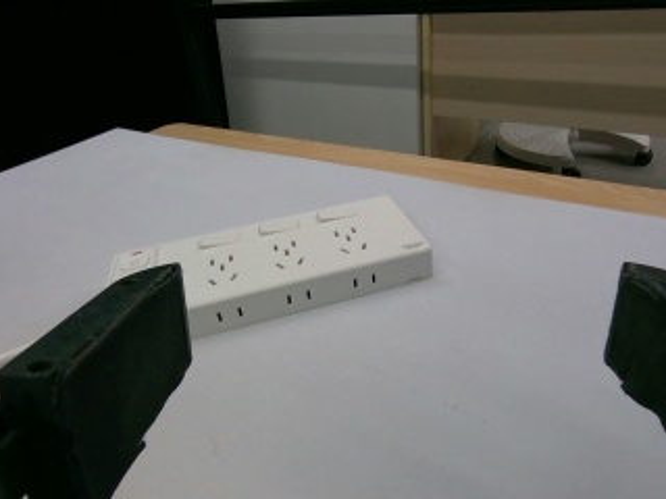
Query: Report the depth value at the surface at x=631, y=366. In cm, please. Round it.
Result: Approximately 8 cm
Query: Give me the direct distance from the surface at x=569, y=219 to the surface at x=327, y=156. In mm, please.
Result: Approximately 306 mm
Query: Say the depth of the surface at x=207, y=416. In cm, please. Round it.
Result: Approximately 23 cm
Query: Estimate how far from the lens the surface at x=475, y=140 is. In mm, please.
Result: Approximately 2021 mm
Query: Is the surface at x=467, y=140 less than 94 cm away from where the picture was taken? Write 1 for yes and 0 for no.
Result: 0
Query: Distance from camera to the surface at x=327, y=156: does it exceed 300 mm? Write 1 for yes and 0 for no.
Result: 1
